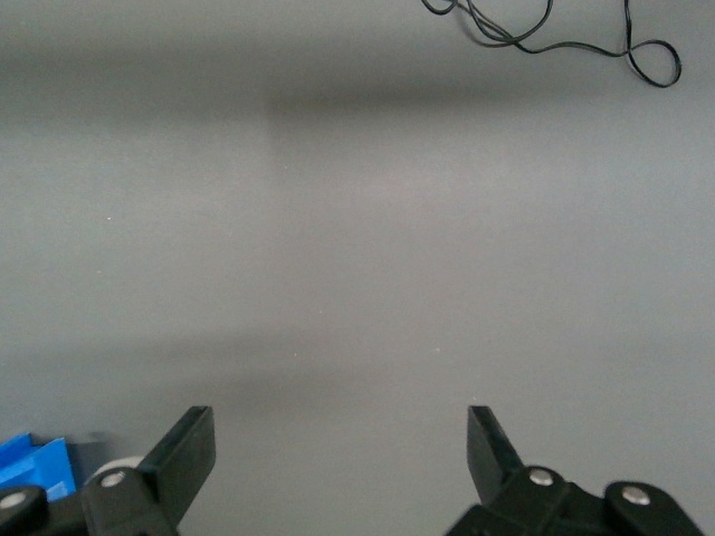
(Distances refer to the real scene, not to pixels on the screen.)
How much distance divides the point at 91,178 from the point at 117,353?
230 millimetres

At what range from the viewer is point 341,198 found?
0.56 meters

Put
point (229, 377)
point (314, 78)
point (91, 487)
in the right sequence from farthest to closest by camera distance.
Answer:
1. point (229, 377)
2. point (314, 78)
3. point (91, 487)

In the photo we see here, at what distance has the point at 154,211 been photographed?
1.809 feet

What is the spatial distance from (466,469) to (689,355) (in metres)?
0.35

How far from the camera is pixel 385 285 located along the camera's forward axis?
569 mm

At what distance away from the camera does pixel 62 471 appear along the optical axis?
0.55 meters

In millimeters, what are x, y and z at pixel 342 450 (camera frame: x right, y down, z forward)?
(-25, 248, 592)

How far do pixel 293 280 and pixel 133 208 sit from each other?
224 mm

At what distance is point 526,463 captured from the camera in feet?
1.97

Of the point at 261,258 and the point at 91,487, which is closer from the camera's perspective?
the point at 91,487

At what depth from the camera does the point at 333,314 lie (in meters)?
0.57

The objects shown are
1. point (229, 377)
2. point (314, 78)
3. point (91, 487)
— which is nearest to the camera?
point (91, 487)

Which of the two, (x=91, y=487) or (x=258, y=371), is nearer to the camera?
(x=91, y=487)

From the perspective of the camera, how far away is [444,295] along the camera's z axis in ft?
1.88

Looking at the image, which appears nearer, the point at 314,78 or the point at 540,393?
the point at 314,78

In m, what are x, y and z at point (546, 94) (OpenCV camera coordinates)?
(0.239, -0.225, 0.549)

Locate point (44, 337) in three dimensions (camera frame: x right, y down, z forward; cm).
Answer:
(-41.7, 9.0, 56.4)

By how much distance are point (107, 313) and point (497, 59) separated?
0.60 m

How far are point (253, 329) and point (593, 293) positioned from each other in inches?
18.04

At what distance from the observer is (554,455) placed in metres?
0.60

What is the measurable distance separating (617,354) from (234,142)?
1.915 feet

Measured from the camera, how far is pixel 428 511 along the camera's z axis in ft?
1.98
